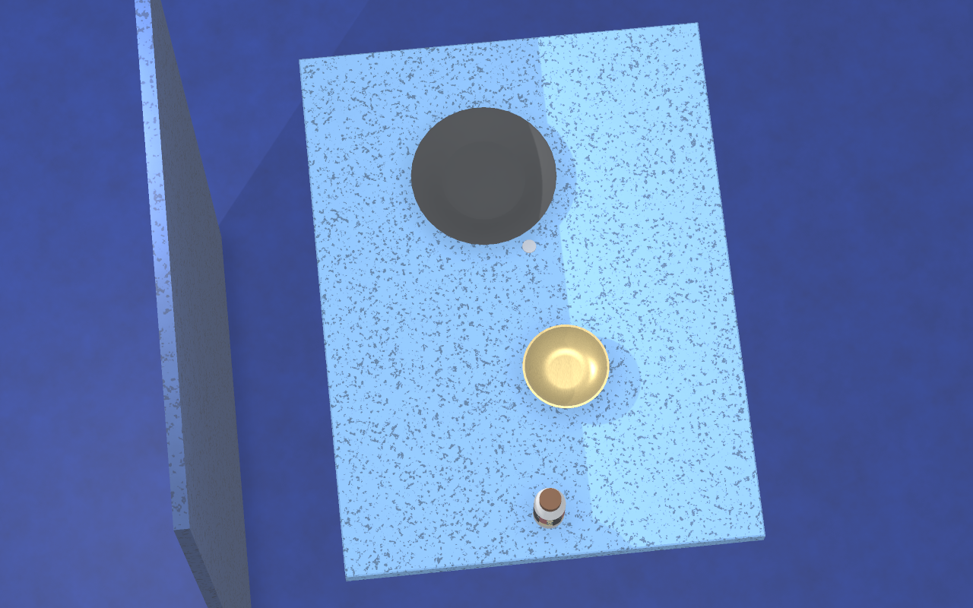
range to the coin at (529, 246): 4.2 meters
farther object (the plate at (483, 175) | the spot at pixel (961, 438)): the spot at pixel (961, 438)
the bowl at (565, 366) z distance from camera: 4.2 meters
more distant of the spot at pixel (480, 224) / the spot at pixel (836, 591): the spot at pixel (836, 591)
